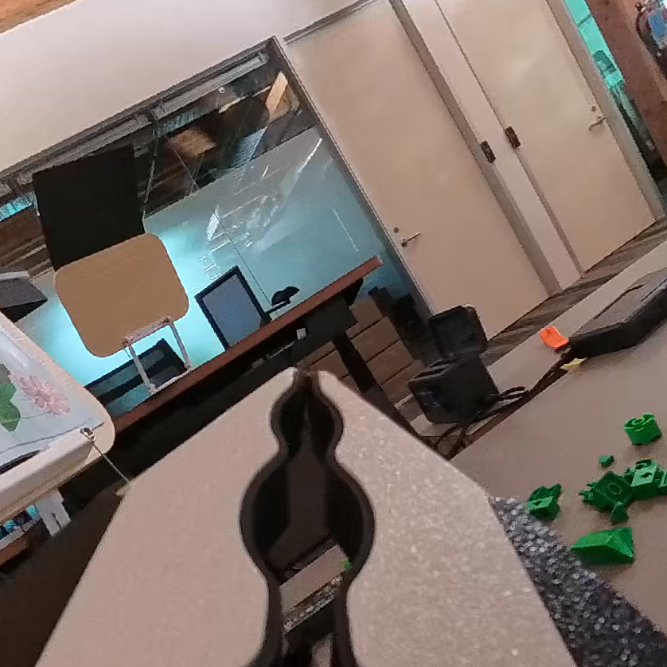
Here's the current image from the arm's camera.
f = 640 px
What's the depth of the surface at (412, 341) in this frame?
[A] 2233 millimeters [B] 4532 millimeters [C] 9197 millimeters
[B] 4532 millimeters
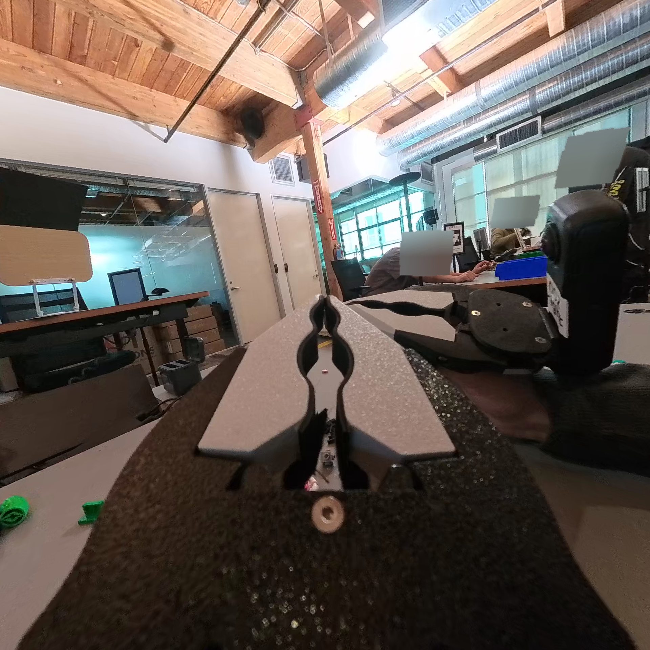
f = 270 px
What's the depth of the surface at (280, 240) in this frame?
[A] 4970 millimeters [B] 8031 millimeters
[A] 4970 millimeters
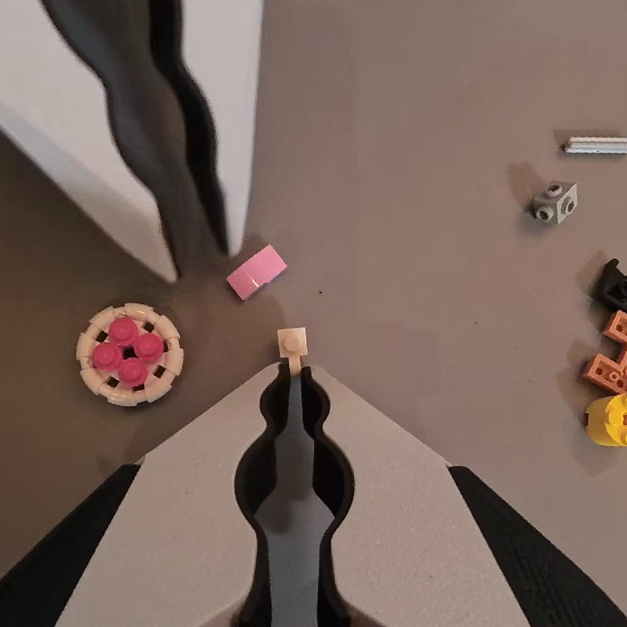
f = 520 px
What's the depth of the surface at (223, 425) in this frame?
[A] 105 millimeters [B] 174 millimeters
[A] 105 millimeters
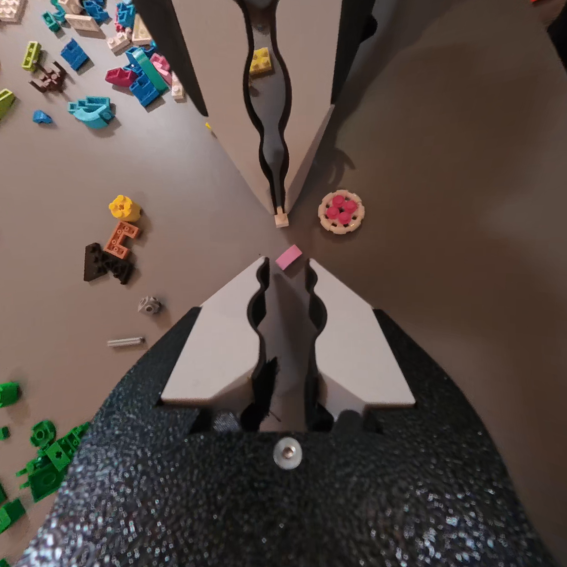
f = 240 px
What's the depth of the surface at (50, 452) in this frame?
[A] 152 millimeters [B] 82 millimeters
[A] 152 millimeters
